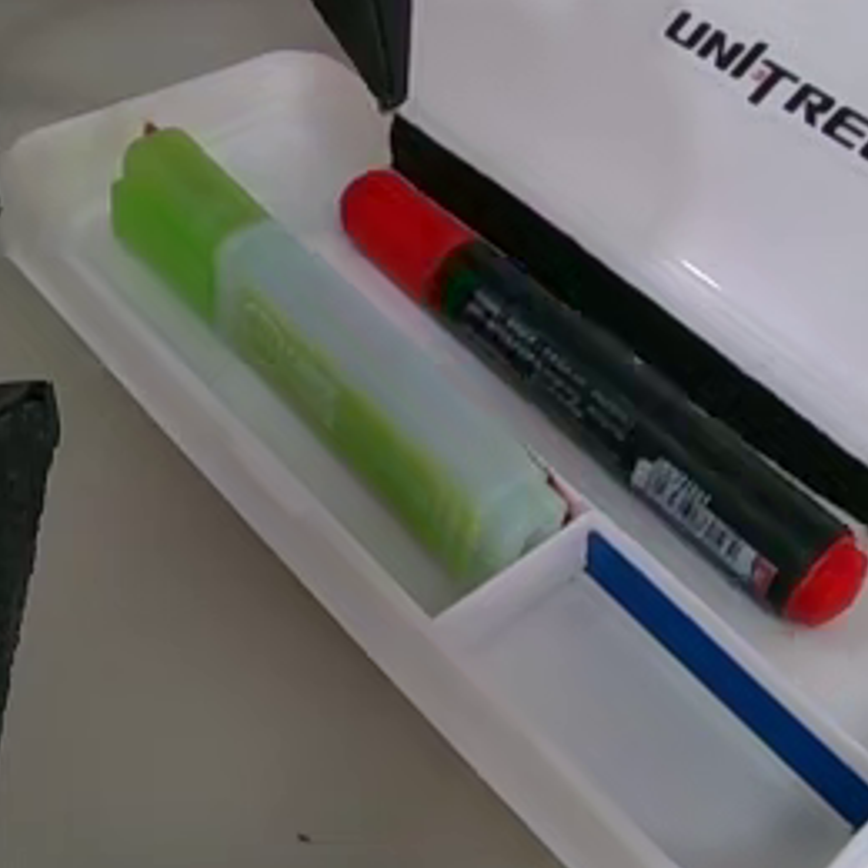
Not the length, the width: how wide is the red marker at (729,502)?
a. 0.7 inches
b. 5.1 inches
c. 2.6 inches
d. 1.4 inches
a
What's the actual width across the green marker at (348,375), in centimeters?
2.3 centimeters
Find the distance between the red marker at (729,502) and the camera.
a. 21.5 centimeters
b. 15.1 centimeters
a
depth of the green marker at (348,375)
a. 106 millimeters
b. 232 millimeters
b
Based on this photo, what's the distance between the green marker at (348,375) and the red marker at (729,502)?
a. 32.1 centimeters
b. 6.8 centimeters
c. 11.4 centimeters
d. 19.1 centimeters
b
